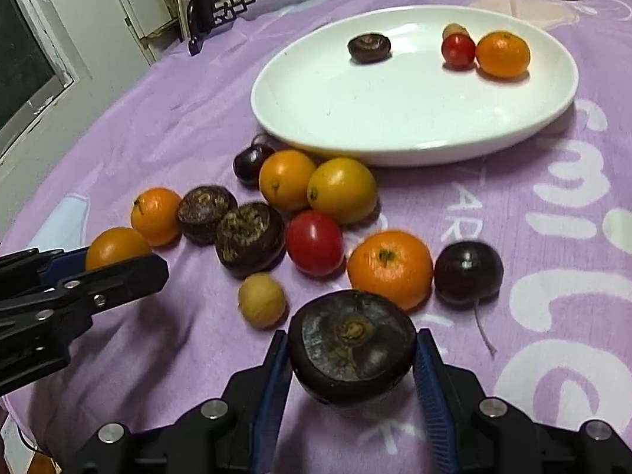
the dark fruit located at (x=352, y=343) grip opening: 0.04 m
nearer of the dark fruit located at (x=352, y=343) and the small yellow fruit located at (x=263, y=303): the dark fruit
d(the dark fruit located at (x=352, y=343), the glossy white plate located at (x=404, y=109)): 0.20 m
